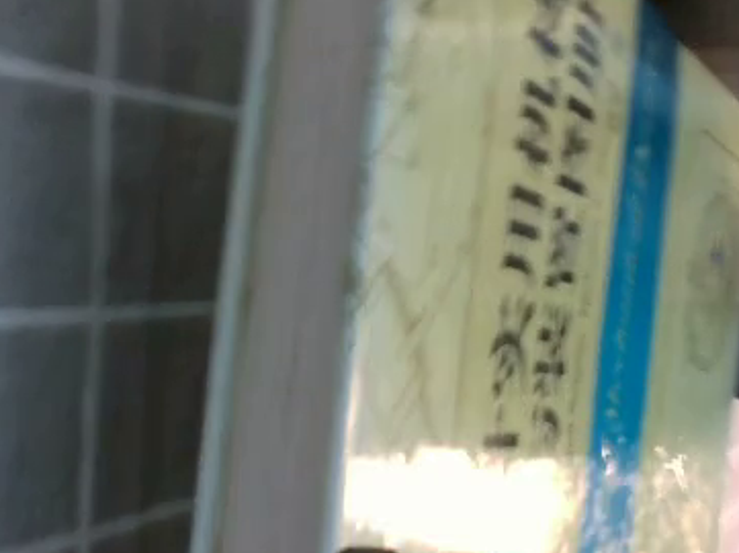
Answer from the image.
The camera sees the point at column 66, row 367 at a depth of 226 millimeters.
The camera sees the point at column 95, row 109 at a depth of 234 millimeters.
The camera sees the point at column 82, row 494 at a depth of 229 millimeters.
